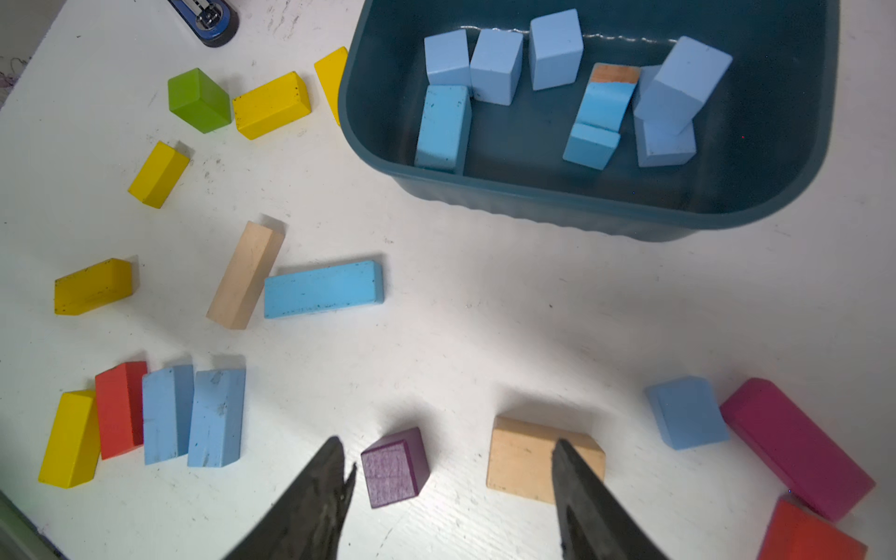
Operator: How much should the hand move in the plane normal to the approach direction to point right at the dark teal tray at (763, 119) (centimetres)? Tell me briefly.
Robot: You'd move 17.3 cm to the right and 8.4 cm up.
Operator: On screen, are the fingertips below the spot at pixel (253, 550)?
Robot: No.
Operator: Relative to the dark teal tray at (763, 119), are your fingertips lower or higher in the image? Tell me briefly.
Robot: The fingertips are lower in the image.
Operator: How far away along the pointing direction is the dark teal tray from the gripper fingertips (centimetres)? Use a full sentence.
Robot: Measured along the approach axis, the fingertips are short of the dark teal tray by 13.1 cm.
